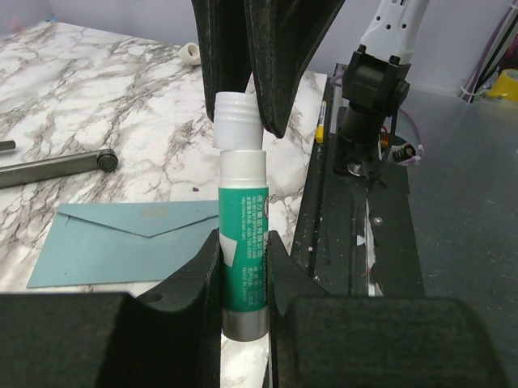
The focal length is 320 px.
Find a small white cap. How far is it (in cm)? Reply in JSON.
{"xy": [238, 125], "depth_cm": 11.2}
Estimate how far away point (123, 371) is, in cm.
3.0
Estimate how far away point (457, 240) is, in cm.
40.4
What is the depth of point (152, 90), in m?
0.593
